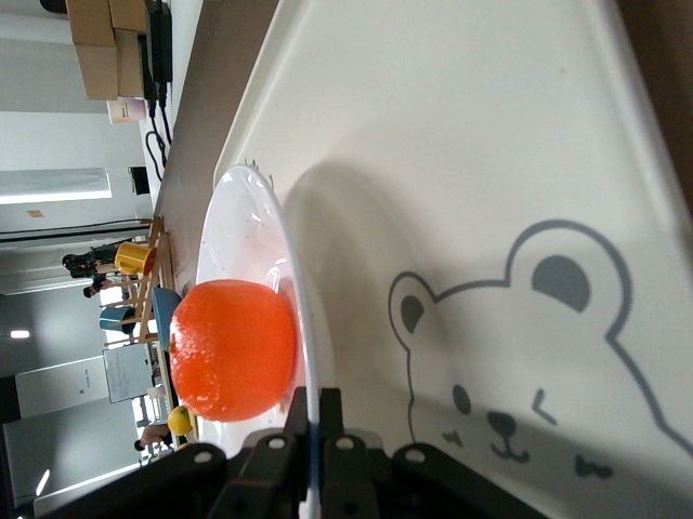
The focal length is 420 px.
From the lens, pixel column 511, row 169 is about 12.0 cm away.
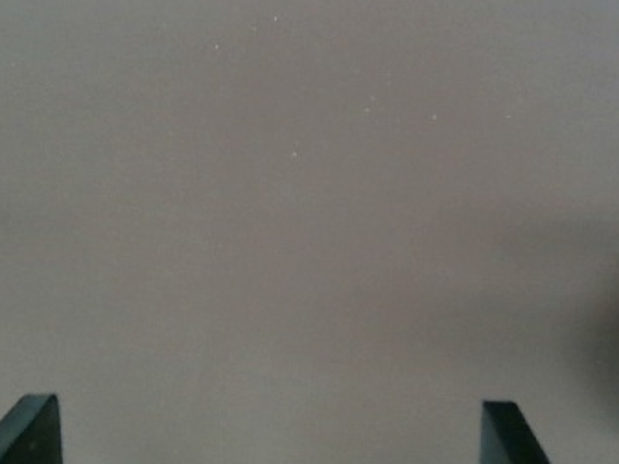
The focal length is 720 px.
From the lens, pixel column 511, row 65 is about 56.0 cm away.
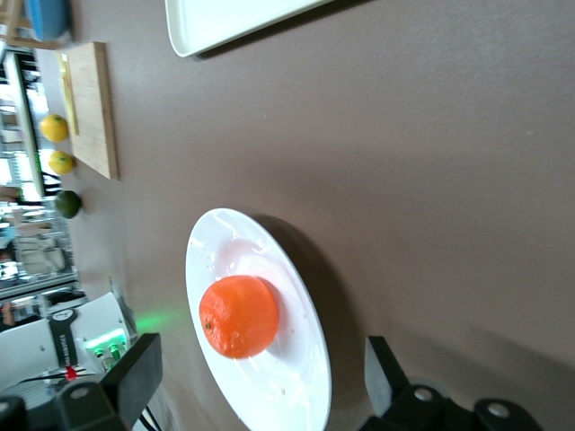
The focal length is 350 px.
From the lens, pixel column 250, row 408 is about 35.5 cm away.
